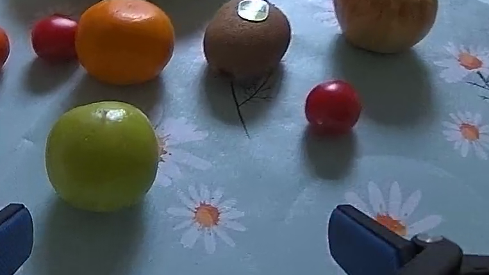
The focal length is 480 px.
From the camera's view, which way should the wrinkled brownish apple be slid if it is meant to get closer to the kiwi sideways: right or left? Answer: left
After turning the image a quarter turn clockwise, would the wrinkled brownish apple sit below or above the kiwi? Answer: below
